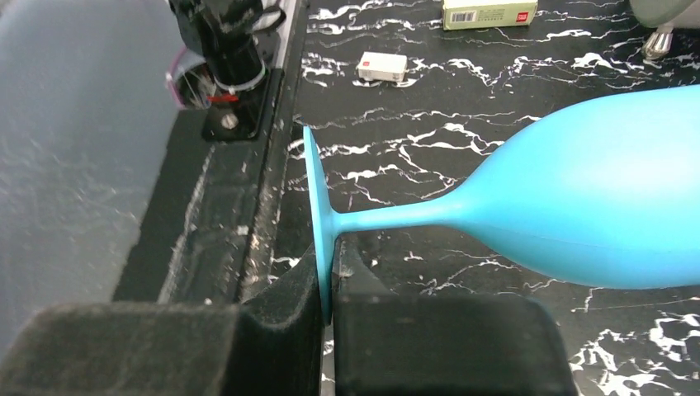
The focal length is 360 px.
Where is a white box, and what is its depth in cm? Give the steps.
Location: (382, 66)
Endpoints: (358, 65), (405, 68)
Size in the image = √((405 − 358)² + (68 − 65)²) = 47 px
Actual size ≈ 5.7 cm
Distance = focal length × actual size ÷ size in the image = 360 × 5.7 ÷ 47 = 43.7 cm
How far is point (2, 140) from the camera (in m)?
0.465
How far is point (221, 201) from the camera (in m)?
0.377
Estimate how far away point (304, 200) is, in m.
0.366
